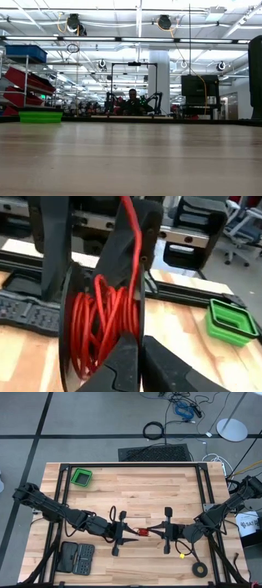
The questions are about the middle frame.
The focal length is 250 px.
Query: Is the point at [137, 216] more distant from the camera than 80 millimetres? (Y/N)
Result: Y
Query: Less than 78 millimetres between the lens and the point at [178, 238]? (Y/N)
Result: N
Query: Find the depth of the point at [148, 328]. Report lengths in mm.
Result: about 582 millimetres
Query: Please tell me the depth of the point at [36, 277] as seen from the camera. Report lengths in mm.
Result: about 604 millimetres
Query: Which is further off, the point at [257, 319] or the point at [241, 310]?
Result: the point at [257, 319]
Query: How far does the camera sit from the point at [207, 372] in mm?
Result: about 521 millimetres
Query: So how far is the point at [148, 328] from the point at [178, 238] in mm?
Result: about 408 millimetres
